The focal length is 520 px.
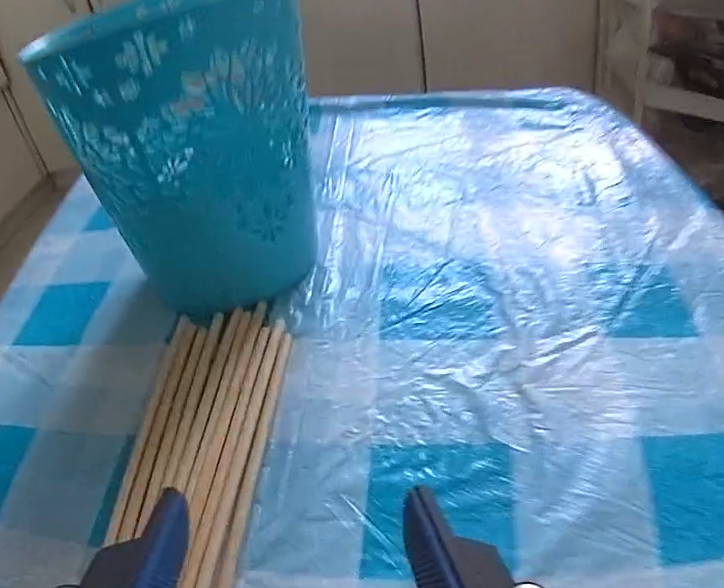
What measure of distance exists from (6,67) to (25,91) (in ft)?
0.316

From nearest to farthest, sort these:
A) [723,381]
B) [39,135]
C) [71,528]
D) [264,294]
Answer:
[71,528] < [723,381] < [264,294] < [39,135]

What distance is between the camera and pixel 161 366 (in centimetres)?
23.9

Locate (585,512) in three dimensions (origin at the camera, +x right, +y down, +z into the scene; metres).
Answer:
(0.084, 0.075, 0.163)

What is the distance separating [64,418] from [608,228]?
1.053 ft

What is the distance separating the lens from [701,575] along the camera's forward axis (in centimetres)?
13.4

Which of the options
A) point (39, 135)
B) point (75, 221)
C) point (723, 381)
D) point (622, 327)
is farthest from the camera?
point (39, 135)

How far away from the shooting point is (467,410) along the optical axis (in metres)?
0.205

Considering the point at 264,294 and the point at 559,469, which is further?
the point at 264,294

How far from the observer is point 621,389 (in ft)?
0.668

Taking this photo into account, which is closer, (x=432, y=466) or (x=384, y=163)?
(x=432, y=466)

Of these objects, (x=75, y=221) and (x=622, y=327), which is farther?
(x=75, y=221)

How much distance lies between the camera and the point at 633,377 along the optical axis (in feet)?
0.680

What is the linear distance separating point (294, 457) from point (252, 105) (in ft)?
0.472

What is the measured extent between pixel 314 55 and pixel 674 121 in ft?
2.410

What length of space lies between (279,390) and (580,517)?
136mm

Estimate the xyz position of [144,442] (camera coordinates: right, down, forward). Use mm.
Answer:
(-93, 63, 202)

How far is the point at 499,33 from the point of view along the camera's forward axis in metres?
0.934

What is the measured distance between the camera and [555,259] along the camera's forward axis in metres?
0.271

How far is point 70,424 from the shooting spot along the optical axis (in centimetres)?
21.5

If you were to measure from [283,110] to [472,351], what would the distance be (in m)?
0.135

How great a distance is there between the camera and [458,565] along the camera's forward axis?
84mm

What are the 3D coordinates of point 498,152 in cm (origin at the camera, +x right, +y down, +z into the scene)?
(10.2, -10.6, 36.5)
